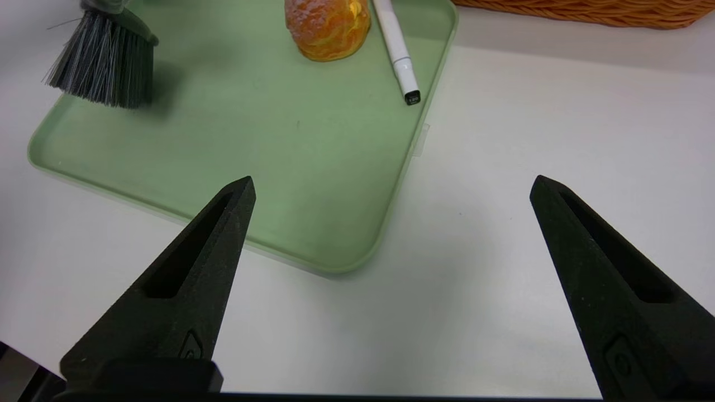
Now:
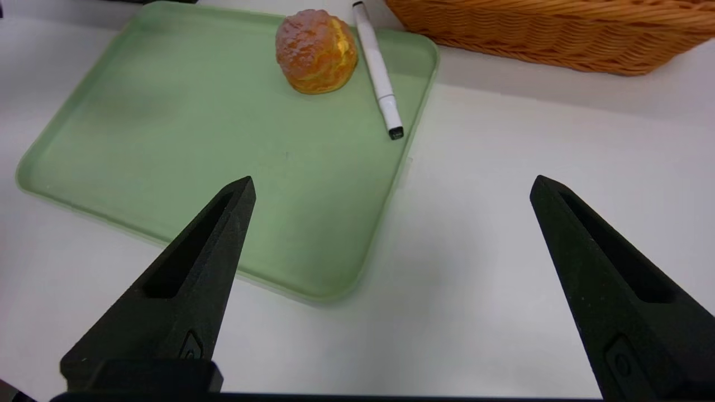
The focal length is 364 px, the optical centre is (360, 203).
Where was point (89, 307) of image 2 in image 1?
[101, 280]
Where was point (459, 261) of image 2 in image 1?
[479, 230]
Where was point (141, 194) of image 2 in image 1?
[150, 167]
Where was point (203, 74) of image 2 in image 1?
[211, 45]
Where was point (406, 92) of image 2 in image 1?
[423, 56]
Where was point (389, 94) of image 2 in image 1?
[404, 56]
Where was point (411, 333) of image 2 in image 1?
[429, 305]
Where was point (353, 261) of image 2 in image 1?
[367, 231]
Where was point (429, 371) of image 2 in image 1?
[447, 344]
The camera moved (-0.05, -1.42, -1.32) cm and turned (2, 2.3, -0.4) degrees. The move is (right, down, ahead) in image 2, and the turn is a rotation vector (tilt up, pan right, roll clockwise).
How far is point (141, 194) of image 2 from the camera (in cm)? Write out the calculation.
In image 1: (150, 167)
Lens distortion: small
Corrected for the turn = (150, 167) rotated by (-2, -2.3, 0.4) degrees = (131, 178)
Shift in y = 178 - 194 = -16 px
Pixels from centre = 178 - 203 = -25 px
Depth = (focal length * move down - pixels from centre * move ahead) / shift = (364 * (-1.42) - (-25) * (-1.32)) / (-16) = (-516.88 - 33) / (-16) = -549.88 / (-16) = 34.4 cm
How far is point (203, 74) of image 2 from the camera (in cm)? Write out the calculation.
In image 1: (211, 45)
Lens distortion: small
Corrected for the turn = (211, 45) rotated by (-2, -2.3, 0.4) degrees = (197, 56)
Shift in y = 56 - 74 = -18 px
Pixels from centre = 56 - 203 = -147 px
Depth = (focal length * move down - pixels from centre * move ahead) / shift = (364 * (-1.42) - (-147) * (-1.32)) / (-18) = (-516.88 - 194.04) / (-18) = -710.92 / (-18) = 39.5 cm
